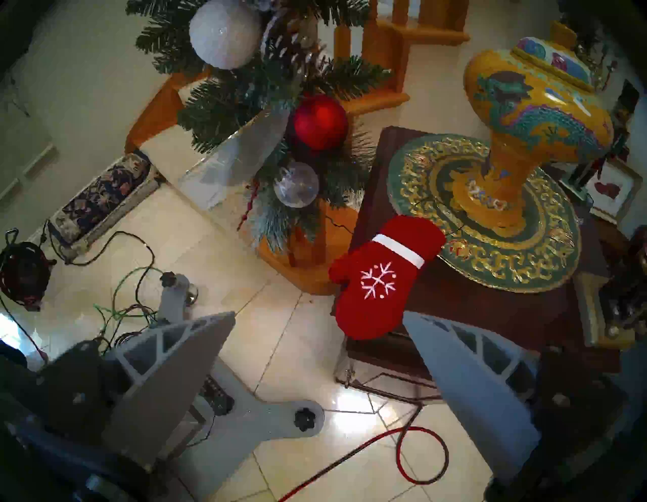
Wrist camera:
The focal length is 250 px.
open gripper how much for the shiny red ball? 6.9 cm
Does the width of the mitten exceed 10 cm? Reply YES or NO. NO
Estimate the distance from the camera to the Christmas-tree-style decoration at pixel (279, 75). 20.9 cm
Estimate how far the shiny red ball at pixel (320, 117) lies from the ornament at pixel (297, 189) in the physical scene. 13.5 cm
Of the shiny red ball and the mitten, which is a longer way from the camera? The shiny red ball
